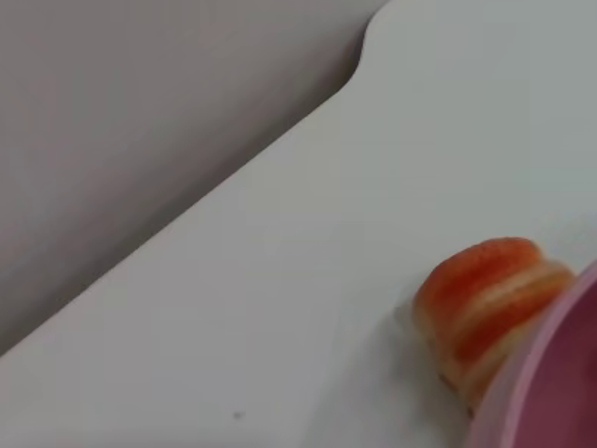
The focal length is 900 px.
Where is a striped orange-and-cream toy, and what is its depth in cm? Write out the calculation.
Pixel: (485, 297)
Edges: (436, 362), (528, 240)
Span in the image = sqrt((528 - 436)^2 + (362 - 240)^2) = 153 px
Actual span: about 5.4 cm
Distance = focal length * actual span / span in the image = 900 * 5.4 / 153 = 31.8 cm
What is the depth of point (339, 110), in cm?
41.5
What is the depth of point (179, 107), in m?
0.384
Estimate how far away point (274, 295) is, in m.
0.349
